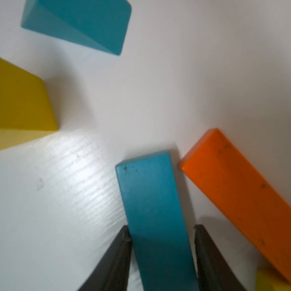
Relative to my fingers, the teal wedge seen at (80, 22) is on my left.
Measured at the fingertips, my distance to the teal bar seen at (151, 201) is 0.9 inches.
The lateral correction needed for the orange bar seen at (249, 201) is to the right.
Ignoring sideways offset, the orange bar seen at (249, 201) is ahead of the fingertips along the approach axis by 0.2 inches.
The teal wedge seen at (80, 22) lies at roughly 3.1 inches from the camera.
